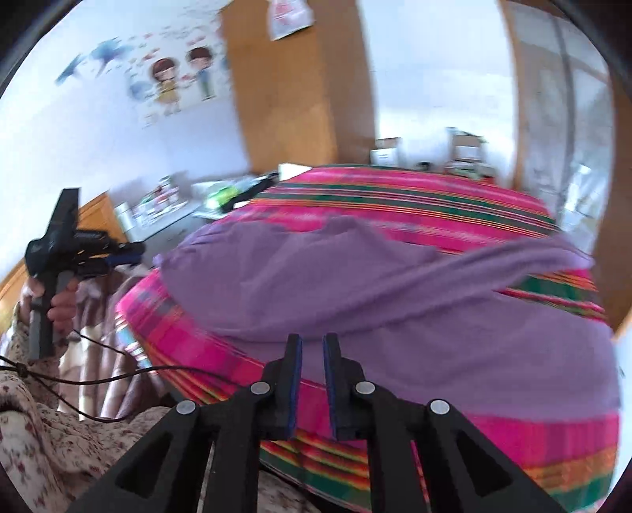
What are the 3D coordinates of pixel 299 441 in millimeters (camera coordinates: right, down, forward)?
(-11, 127, 155)

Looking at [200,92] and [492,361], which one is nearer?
[492,361]

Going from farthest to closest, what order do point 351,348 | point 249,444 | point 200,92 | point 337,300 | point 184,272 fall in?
point 200,92, point 184,272, point 337,300, point 351,348, point 249,444

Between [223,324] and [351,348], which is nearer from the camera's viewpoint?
[351,348]

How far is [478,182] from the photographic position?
1.796ft

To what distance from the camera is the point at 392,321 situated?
8.95 inches

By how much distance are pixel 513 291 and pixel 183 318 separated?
42.8cm

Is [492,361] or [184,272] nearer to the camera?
[492,361]

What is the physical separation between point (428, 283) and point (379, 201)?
0.28 meters

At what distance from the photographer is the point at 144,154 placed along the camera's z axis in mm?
1091

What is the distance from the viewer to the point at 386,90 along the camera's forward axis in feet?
3.96

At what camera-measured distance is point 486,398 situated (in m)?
0.14

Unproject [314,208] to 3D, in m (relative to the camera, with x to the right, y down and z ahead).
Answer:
(0.002, -0.139, 0.482)

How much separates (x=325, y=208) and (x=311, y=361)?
338 millimetres

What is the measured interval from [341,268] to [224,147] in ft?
5.54

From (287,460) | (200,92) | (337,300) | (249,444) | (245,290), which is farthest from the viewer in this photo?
(200,92)

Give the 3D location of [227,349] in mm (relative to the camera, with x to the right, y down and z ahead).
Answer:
(-92, 77, 238)

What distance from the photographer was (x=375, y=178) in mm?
602

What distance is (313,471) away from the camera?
135 millimetres

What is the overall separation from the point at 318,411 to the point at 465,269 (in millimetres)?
212

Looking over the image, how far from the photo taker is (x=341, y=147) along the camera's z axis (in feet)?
4.02

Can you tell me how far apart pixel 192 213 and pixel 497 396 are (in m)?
1.24

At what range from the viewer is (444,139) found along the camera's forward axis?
3.833ft
